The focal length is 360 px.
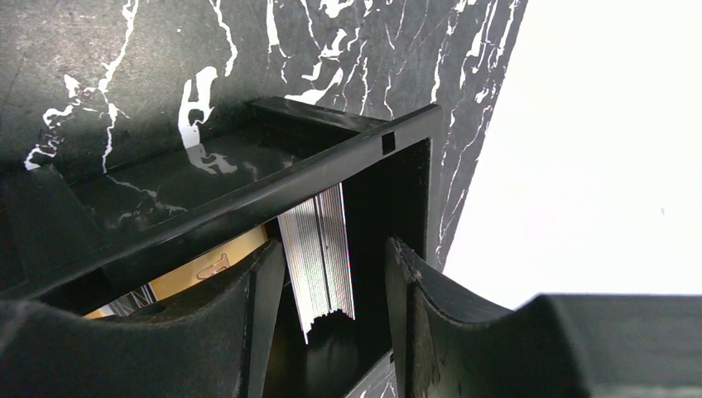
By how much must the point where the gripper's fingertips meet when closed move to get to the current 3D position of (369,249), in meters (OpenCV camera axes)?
(0.017, 0.005, 0.030)

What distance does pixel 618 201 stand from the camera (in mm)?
318

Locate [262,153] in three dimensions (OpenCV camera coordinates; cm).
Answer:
(-3.5, -1.9, 14.0)

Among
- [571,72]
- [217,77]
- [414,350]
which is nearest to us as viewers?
[414,350]

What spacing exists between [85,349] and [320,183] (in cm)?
7.5

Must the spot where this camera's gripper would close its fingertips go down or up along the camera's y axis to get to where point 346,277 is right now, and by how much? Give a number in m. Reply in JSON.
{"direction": "down", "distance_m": 0.021}

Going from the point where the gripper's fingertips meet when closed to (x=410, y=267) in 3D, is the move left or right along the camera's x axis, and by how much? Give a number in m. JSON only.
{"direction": "right", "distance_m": 0.025}

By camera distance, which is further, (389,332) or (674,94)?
(674,94)

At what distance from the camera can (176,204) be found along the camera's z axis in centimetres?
11.3

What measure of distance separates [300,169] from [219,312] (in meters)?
0.04

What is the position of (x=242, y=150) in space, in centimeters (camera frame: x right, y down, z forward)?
(-4.4, -2.1, 14.4)

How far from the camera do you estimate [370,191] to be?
0.17 meters

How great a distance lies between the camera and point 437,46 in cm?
25.5

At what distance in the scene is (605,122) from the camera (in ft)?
1.07

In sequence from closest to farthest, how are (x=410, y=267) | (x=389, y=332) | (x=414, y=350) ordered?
(x=414, y=350)
(x=410, y=267)
(x=389, y=332)

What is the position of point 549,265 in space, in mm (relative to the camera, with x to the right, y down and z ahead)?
(196, 63, 354)

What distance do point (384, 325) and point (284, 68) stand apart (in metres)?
0.14

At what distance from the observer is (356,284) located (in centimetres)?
19.0

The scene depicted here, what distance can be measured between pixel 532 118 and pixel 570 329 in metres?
0.39

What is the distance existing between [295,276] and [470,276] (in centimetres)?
29.4

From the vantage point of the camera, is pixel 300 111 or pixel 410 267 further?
pixel 300 111

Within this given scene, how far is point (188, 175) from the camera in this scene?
12.8 cm

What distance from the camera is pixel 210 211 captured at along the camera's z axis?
0.09 meters

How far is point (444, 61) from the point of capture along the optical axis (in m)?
0.27

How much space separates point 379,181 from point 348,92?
0.07 m

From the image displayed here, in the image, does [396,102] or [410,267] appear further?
[396,102]

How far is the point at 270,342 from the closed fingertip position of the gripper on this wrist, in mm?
46
